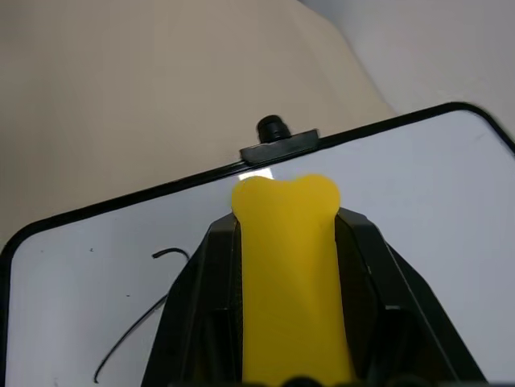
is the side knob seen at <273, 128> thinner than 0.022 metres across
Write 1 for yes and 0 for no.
1
